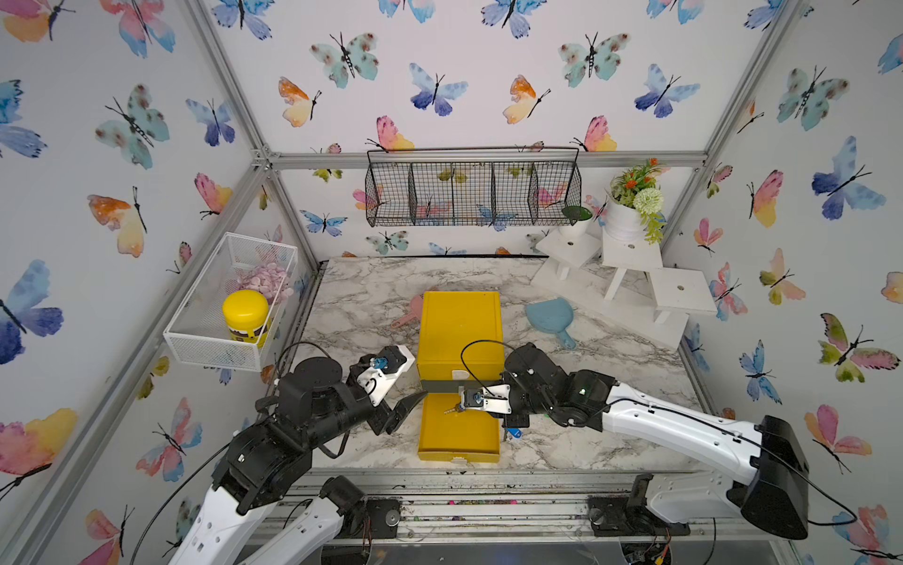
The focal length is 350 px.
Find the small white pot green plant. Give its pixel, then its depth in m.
(577, 218), 1.028 m
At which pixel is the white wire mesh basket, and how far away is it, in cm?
(230, 318), 64.3 cm
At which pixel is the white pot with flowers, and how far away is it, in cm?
(634, 210), 86.7 cm
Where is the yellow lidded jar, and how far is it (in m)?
(245, 312), 0.644 m
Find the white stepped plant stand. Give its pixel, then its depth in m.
(677, 293), 0.951 m
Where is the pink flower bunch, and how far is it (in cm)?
(271, 279), 70.4 cm
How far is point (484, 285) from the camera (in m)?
1.182
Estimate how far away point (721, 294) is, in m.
0.937
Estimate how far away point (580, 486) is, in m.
0.821
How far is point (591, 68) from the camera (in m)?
0.818
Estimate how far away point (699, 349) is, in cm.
103.1
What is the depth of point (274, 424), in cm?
45.6
